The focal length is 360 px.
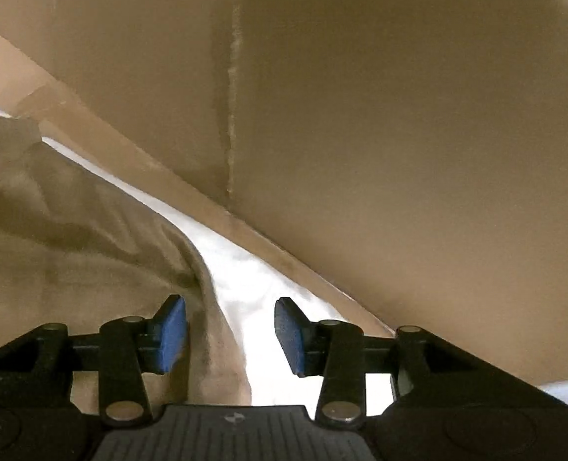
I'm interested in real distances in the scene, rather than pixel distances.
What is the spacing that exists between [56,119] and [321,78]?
0.226 meters

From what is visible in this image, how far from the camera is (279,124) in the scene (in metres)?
0.158

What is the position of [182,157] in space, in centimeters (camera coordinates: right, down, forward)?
(-6.4, -4.7, 22.4)

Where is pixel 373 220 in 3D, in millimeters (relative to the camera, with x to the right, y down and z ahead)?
(42, -5, 170)

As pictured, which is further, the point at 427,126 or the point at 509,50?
the point at 427,126

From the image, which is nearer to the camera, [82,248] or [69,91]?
[82,248]

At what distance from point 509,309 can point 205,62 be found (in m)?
0.190

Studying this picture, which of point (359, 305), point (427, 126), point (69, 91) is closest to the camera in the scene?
point (427, 126)

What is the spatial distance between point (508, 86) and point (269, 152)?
115 millimetres

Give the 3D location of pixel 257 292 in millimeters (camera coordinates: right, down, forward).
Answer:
(-14, 34, 197)

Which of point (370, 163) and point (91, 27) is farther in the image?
point (91, 27)

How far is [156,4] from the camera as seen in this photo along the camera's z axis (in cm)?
14.9

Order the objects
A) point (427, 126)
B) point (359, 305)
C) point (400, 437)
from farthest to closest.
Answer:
1. point (359, 305)
2. point (427, 126)
3. point (400, 437)

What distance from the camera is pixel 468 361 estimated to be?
0.236ft

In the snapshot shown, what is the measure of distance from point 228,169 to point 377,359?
144 mm

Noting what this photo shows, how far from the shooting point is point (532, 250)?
12.6cm

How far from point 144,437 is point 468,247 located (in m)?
0.143

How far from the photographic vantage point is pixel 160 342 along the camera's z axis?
0.091 metres

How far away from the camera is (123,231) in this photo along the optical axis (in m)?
0.172

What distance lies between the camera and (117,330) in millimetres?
85

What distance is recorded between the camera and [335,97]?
0.431 ft

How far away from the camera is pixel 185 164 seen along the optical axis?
22.8 centimetres

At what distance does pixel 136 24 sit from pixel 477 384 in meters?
0.211
